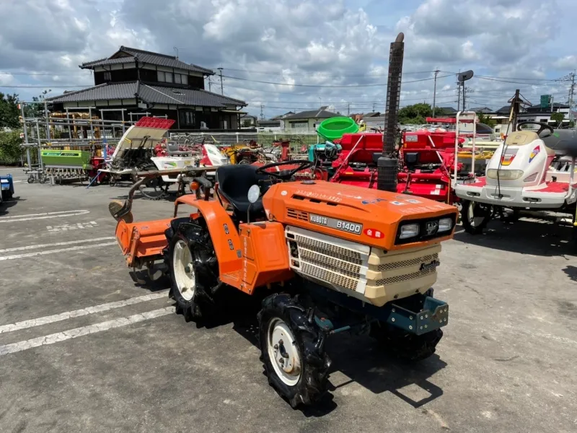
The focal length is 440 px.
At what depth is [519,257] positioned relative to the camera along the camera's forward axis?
20.3ft

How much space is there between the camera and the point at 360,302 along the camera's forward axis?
2.86 meters

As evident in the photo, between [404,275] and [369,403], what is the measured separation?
33.8 inches

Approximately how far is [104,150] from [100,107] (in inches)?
628

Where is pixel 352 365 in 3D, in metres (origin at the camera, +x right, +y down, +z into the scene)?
(0.47, 1.10, 3.26)

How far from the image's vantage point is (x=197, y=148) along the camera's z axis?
16.4 metres

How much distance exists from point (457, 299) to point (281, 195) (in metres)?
2.53

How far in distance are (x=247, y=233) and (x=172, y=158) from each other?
32.2 feet

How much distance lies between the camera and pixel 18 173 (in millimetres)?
20422

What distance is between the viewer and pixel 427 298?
2902mm

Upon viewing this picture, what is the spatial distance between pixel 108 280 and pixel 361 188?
3.41 m

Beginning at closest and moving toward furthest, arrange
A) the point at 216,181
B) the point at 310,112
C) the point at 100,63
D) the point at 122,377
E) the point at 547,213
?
the point at 122,377, the point at 216,181, the point at 547,213, the point at 100,63, the point at 310,112

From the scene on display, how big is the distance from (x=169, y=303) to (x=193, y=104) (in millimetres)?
28523

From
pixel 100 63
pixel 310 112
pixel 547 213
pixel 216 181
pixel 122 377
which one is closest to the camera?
pixel 122 377

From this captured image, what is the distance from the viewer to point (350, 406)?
275 cm

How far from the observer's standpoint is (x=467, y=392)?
2924 millimetres

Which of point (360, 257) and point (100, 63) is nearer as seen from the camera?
point (360, 257)

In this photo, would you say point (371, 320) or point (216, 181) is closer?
point (371, 320)

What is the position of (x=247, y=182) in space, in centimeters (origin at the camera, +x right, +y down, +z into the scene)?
(-38, -31, 405)

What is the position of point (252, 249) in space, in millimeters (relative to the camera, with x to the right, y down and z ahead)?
(-243, 224, 3016)

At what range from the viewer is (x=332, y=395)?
287 cm

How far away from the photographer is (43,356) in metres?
3.42

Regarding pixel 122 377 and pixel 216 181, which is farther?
pixel 216 181
